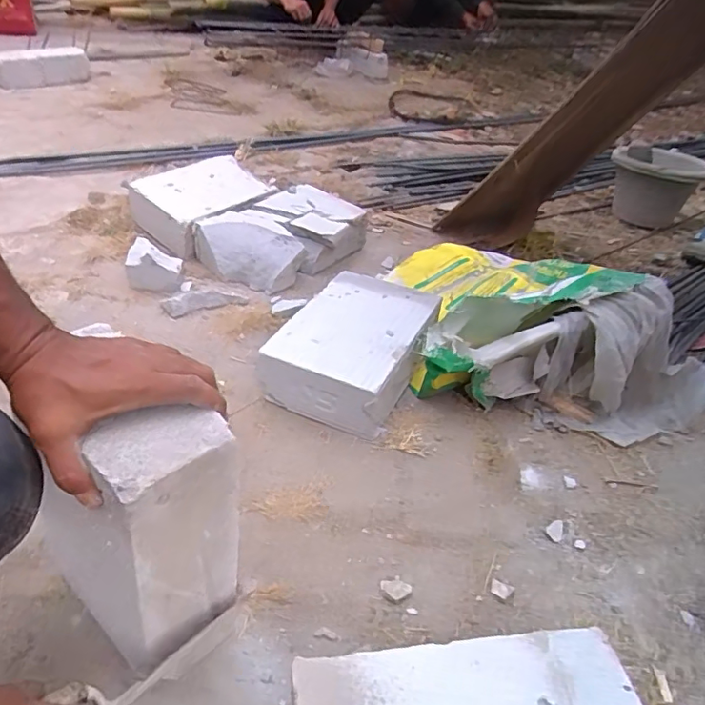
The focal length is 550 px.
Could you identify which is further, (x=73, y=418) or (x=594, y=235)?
(x=594, y=235)

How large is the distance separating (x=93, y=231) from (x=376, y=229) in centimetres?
68.2

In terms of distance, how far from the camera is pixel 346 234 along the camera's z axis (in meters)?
1.26

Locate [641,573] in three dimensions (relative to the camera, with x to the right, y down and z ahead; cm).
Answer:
(36.3, 27.7, 68.6)

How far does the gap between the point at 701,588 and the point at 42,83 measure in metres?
2.39

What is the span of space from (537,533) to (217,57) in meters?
2.59

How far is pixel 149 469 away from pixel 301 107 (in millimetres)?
2030

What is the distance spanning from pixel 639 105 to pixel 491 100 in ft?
4.98

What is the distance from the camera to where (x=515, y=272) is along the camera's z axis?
1.06m

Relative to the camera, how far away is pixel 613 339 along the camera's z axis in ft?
2.63

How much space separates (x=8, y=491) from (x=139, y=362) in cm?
12.2

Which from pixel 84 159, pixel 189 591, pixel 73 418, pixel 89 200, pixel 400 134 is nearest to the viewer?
pixel 73 418

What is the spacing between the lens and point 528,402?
90.6cm

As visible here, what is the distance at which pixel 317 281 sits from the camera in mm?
1199

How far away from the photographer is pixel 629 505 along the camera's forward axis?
30.25 inches

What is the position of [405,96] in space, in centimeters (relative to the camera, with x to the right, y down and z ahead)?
(21.8, -105.3, 224.5)

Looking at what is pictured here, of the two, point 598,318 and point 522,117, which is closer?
point 598,318

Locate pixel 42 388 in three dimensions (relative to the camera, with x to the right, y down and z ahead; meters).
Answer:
(-0.218, 0.025, 0.383)

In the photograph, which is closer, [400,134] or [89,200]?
[89,200]

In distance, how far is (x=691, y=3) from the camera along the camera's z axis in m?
0.90

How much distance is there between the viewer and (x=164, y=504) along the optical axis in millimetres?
392

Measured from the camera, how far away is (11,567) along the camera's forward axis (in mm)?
629

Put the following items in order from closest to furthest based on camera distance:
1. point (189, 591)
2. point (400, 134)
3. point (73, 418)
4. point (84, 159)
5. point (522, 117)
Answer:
point (73, 418), point (189, 591), point (84, 159), point (400, 134), point (522, 117)
